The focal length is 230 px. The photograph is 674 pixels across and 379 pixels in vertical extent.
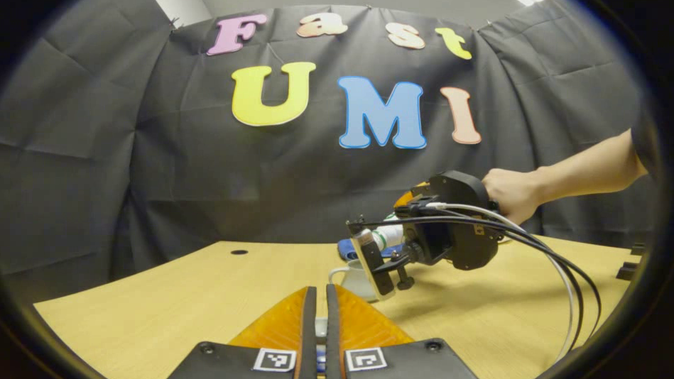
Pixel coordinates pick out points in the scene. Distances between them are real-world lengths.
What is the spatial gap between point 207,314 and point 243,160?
2.132 ft

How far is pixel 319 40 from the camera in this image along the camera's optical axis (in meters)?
0.832

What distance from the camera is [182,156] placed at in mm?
765

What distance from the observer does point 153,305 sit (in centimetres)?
26.4

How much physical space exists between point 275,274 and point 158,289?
303 millimetres

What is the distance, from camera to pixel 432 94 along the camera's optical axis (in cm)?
88.3

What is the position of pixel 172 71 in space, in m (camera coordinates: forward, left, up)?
(0.744, 0.799, 0.674)

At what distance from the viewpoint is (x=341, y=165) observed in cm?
84.4

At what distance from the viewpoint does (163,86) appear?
0.738 m

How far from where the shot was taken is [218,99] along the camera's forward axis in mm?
778

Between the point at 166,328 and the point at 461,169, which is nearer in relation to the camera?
the point at 166,328

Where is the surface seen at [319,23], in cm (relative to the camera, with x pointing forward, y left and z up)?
(83.6, 6.3, 94.5)

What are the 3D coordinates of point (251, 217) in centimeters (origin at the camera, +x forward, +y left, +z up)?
(82.3, 33.2, -12.6)

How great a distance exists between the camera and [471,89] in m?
0.907

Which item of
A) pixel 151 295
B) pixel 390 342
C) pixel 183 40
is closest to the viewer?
pixel 390 342

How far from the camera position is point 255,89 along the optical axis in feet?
2.613

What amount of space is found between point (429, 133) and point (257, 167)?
2.385 feet

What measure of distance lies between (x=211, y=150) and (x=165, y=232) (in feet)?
1.542

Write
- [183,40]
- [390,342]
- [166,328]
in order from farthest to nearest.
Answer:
[183,40], [166,328], [390,342]

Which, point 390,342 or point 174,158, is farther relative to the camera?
point 174,158

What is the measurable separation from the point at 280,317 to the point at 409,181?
0.854 m

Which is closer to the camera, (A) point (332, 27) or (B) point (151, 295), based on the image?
(B) point (151, 295)

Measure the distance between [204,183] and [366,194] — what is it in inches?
25.41
